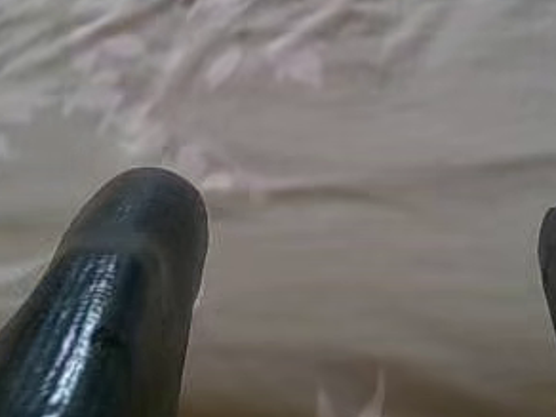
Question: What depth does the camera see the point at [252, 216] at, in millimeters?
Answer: 371 millimeters.

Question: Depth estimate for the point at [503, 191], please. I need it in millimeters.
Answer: 359 millimeters.

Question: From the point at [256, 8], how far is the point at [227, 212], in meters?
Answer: 0.137 meters.

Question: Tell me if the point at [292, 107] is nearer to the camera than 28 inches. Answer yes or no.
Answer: Yes.

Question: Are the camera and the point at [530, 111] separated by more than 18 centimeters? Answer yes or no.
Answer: Yes.

